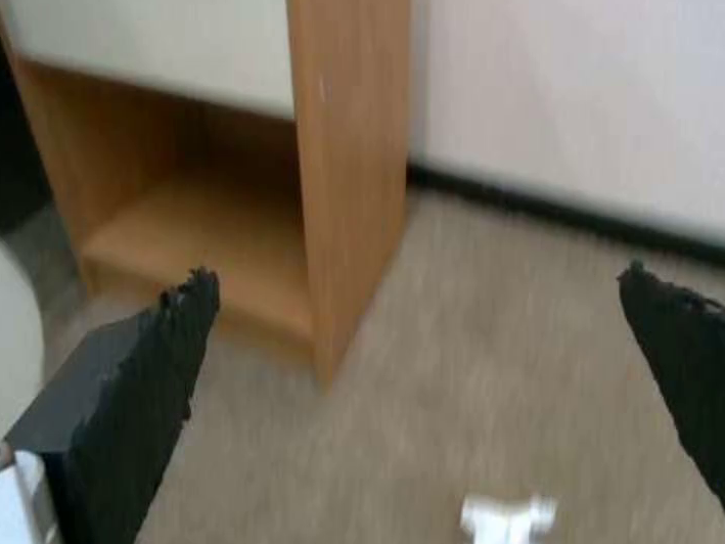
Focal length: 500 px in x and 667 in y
Along the viewing direction, how far away is pixel [232, 126]?
1. 153 centimeters 2. 90 centimeters 3. 53 centimeters
2
What is the depth value of pixel [299, 540]?
1. 50 centimeters 2. 7 centimeters 3. 25 centimeters 4. 13 centimeters
1
What's the distance from my viewpoint to pixel [524, 282]?
1. 74 centimeters 2. 116 centimeters
1
please estimate depth for pixel [458, 236]
1. 291 centimeters 2. 549 centimeters 3. 82 centimeters 4. 155 centimeters
3
what depth is pixel [547, 171] at
1. 40 centimeters 2. 80 centimeters
2
please estimate depth for pixel [267, 70]
1. 89 centimeters 2. 46 centimeters
2
i need the depth for pixel [336, 345]
1. 63 centimeters 2. 31 centimeters
1
